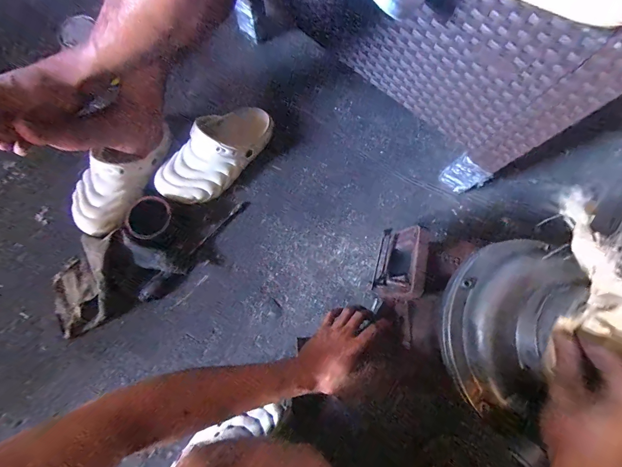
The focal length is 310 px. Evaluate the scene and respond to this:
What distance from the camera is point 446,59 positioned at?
0.41 meters

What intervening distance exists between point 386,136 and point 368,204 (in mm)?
162

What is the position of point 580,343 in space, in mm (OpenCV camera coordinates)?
(241, 98, 279)

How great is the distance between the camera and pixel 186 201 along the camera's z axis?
1.951 ft

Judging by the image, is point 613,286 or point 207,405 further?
point 207,405

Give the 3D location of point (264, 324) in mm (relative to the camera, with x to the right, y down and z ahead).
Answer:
(-88, 173, 602)

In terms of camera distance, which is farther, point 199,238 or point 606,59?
point 199,238

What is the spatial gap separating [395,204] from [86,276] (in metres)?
0.62

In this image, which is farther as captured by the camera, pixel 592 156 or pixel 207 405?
pixel 592 156

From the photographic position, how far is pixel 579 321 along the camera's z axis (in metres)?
0.29

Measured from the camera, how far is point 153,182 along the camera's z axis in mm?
594

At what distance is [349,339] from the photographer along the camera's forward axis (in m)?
0.48

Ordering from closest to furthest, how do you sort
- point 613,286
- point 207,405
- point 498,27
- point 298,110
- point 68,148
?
point 613,286 → point 498,27 → point 207,405 → point 68,148 → point 298,110

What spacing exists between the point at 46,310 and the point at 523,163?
3.167ft

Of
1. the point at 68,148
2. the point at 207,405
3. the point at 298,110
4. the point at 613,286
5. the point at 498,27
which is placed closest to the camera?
the point at 613,286

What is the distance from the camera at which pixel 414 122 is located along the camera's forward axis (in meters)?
0.68

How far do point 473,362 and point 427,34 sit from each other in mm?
412

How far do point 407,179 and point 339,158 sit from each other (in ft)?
0.50

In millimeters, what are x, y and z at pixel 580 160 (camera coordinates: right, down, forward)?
(582, -158, 661)

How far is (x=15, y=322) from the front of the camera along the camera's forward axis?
23.22 inches

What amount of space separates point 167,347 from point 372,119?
61.9 cm

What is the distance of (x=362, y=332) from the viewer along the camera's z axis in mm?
490

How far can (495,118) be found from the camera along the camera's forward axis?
43.8cm
